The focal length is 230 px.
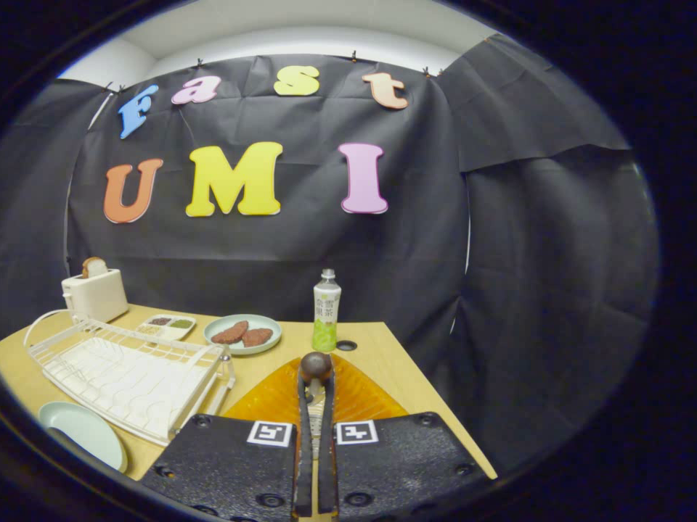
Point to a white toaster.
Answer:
(94, 293)

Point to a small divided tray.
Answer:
(168, 325)

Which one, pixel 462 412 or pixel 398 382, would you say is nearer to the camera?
pixel 398 382

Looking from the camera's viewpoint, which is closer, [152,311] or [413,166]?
[152,311]

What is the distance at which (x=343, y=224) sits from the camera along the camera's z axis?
2.580 feet

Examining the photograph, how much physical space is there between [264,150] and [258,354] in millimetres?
754

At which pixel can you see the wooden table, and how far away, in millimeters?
[382,355], 476 millimeters

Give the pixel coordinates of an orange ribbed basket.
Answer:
[281,399]

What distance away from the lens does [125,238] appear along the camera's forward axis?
602mm

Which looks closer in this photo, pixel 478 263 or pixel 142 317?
pixel 142 317

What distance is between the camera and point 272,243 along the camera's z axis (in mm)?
756

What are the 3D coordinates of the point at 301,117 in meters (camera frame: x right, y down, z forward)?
(-0.157, -0.648, 0.732)

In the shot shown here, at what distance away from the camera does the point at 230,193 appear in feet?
2.320

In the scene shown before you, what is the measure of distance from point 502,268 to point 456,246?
22.4 cm

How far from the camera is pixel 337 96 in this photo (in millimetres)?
749

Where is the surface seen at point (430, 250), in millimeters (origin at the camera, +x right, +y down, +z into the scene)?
(311, -46, 842)

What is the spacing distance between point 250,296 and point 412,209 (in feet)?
2.254

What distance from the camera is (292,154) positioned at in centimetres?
74.2

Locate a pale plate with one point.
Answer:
(81, 429)

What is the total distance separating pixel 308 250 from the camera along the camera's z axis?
0.779 m

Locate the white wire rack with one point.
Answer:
(132, 373)

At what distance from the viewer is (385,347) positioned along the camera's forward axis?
51.3 cm

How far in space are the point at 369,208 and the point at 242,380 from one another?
0.703 meters
